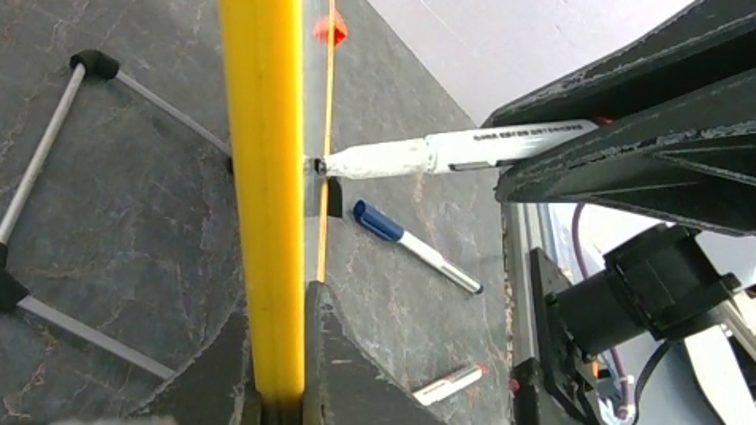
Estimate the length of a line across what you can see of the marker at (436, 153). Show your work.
True size ≈ 6.5 cm
Endpoints: (322, 166), (571, 139)
Size in the image = sqrt((571 - 322)^2 + (166 - 139)^2) = 250 px
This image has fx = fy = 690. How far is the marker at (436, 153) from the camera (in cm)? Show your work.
Distance = focal length * true size / size in the image = 690 * 6.5 / 250 = 17.9 cm
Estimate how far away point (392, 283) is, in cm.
44.9
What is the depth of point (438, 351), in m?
0.445
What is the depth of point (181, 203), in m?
0.334
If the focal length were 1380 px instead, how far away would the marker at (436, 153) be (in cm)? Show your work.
Distance = focal length * true size / size in the image = 1380 * 6.5 / 250 = 35.9 cm
